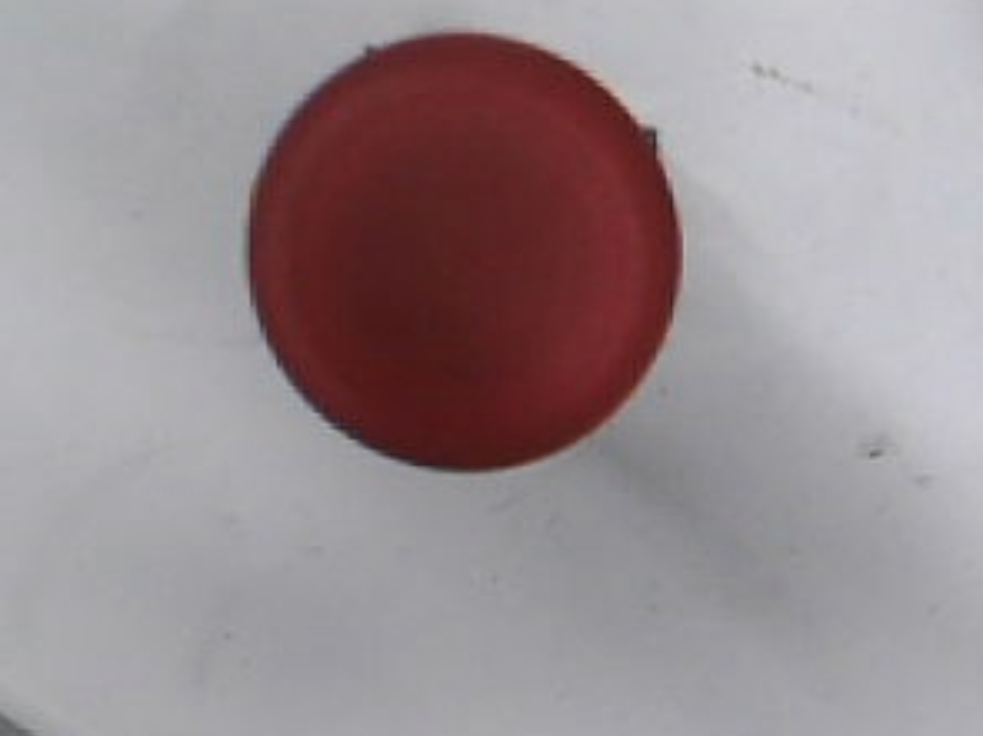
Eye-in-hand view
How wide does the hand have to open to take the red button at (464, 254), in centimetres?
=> Something like 3.7 cm.
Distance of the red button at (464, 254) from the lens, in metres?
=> That's 0.143 m.
